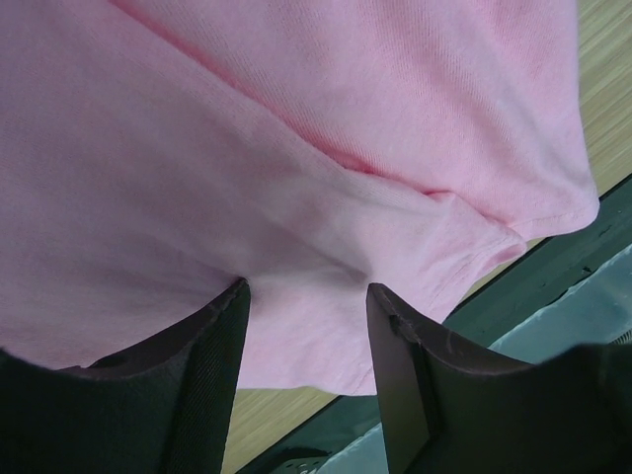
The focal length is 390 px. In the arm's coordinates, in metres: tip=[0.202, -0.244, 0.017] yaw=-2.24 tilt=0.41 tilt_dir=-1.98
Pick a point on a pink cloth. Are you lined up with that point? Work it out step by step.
Pink cloth: pixel (296, 148)
Spot straight below the gripper: (300, 272)
Error right in the picture ≈ 0.002 m
Error up in the picture ≈ 0.054 m
Picture right, in the arm's axes = (cos(yaw), sin(yaw)) = (cos(-2.24), sin(-2.24)) = (-0.620, -0.784)
Picture up, in the arm's axes = (-sin(yaw), cos(yaw)) = (0.784, -0.620)
Move = error right × picture right + error up × picture up = 0.002 × (-0.620, -0.784) + 0.054 × (0.784, -0.620) = (0.041, -0.035) m
Target = tip + move = (0.202, -0.244) + (0.041, -0.035) = (0.243, -0.279) m
Length of the move = √(0.041² + (-0.035)²) = 0.054 m
Lined up (within 0.02 m)? 0.054 ≥ 0.02, so no
